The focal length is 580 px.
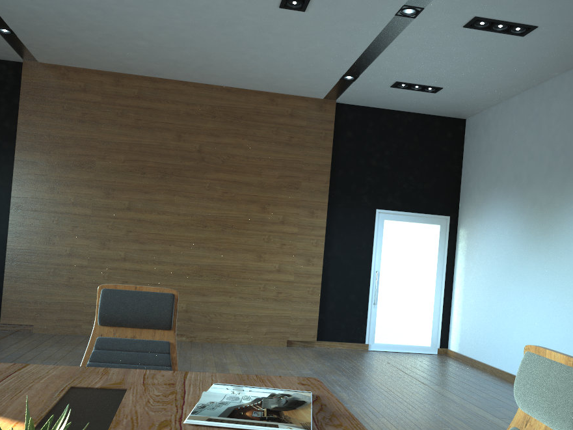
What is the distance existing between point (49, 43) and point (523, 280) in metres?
6.56

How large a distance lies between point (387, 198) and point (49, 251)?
16.3 feet

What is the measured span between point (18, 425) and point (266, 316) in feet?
22.5

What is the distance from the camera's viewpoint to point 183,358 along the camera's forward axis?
22.5 feet

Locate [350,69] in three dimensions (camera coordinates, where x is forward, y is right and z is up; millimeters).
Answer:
(7296, 802, 1808)

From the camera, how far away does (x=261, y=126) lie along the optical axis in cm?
854

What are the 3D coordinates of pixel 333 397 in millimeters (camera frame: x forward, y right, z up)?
(2199, 184, -710)

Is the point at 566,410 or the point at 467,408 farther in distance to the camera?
the point at 467,408

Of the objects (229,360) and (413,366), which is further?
(413,366)

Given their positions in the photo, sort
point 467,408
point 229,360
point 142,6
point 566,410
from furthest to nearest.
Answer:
point 229,360
point 142,6
point 467,408
point 566,410

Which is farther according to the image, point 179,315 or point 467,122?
point 467,122

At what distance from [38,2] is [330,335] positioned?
5.73 meters

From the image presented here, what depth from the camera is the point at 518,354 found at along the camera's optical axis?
7.00 meters

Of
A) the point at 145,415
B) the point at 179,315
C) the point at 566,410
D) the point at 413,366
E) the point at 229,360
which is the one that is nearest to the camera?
the point at 566,410

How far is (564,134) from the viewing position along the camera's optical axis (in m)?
6.62

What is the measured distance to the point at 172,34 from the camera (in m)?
6.61

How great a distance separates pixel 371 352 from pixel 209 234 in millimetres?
2976

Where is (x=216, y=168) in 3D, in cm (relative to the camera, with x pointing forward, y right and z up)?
(839, -101, 67)

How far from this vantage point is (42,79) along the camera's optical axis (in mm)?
8087

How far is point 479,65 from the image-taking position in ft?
22.2

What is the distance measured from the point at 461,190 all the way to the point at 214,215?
12.7 feet

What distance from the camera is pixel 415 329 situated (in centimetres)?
886

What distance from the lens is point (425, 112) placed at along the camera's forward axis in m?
8.99
